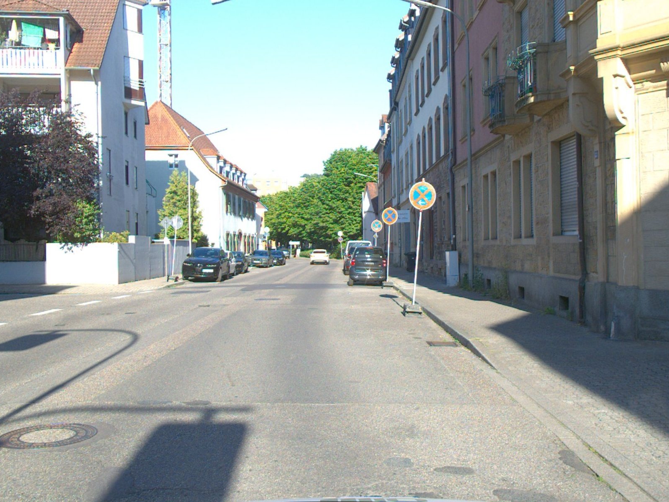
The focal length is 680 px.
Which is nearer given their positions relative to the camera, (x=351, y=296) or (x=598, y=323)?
(x=598, y=323)

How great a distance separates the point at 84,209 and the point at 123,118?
35.5ft

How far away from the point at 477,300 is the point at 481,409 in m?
10.2

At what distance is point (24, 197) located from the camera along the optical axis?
2654 centimetres

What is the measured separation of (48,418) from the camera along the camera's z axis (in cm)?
706

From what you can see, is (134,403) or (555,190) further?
(555,190)

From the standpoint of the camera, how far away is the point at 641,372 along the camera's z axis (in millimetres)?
8285

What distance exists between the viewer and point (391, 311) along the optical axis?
1639 centimetres

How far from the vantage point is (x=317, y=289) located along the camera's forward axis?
2394 cm

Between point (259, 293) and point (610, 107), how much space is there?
1526 cm

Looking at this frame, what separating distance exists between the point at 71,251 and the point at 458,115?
16.7 metres

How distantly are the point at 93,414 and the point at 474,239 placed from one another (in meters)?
16.1

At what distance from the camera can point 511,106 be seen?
49.5 ft

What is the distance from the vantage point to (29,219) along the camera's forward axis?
90.3 ft

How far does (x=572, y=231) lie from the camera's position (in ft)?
43.7

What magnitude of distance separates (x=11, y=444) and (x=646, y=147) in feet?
29.5

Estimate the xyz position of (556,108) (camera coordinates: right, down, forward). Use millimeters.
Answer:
(4375, -2669, 13240)

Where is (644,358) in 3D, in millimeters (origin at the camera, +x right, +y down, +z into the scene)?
(4131, 1367, 8983)

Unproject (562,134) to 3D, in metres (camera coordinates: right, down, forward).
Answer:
(4.38, -2.14, 12.95)

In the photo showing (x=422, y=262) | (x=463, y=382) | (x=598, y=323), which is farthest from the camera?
(x=422, y=262)

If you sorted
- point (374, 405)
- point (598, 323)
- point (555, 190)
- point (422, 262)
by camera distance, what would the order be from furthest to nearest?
point (422, 262) → point (555, 190) → point (598, 323) → point (374, 405)

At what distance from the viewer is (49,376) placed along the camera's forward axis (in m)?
9.42

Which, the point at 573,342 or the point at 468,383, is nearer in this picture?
the point at 468,383
